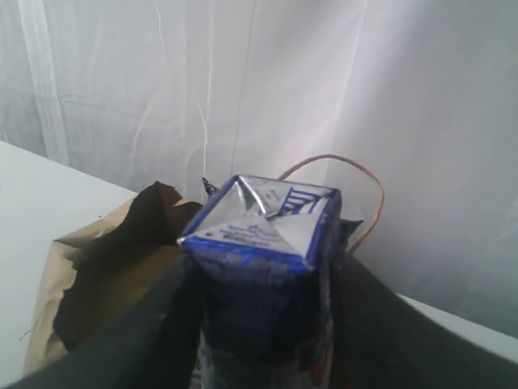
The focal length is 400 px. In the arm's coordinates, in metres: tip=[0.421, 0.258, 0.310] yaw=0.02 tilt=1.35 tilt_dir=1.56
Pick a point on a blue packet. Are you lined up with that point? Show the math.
Blue packet: pixel (259, 244)
Spot straight below the gripper: (256, 284)
Gap right in the picture ~ -0.003 m
Gap up in the picture ~ -0.007 m, after correcting for the viewing angle (in raw pixels, the point is above the landing spot)
Picture right, in the arm's axes = (cos(yaw), sin(yaw)) = (cos(0.02), sin(0.02)) = (1.000, 0.020)
Picture up, in the arm's axes = (-sin(yaw), cos(yaw)) = (-0.020, 1.000)
Move = gap right * picture right + gap up * picture up = -0.003 * (1.000, 0.020) + (-0.007) * (-0.020, 1.000) = (-0.003, -0.007) m
Goal = tip + move = (0.421, 0.258) + (-0.003, -0.007) = (0.418, 0.251) m
Length of the move = sqrt((-0.003)**2 + (-0.007)**2) = 0.008 m
Lined up (within 0.02 m)? 0.008 < 0.02, so yes
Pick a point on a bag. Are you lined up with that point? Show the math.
Bag: pixel (89, 267)
Spot straight below the gripper: (256, 284)
Gap right in the picture ~ -0.078 m
Gap up in the picture ~ 0.073 m
Picture right, in the arm's axes = (cos(yaw), sin(yaw)) = (cos(0.02), sin(0.02)) = (1.000, 0.020)
Picture up, in the arm's axes = (-sin(yaw), cos(yaw)) = (-0.020, 1.000)
Move = gap right * picture right + gap up * picture up = -0.078 * (1.000, 0.020) + 0.073 * (-0.020, 1.000) = (-0.079, 0.071) m
Goal = tip + move = (0.421, 0.258) + (-0.079, 0.071) = (0.342, 0.329) m
Length of the move = sqrt((-0.079)**2 + 0.071**2) = 0.106 m
Lined up (within 0.02 m)? 0.106 >= 0.02, so no
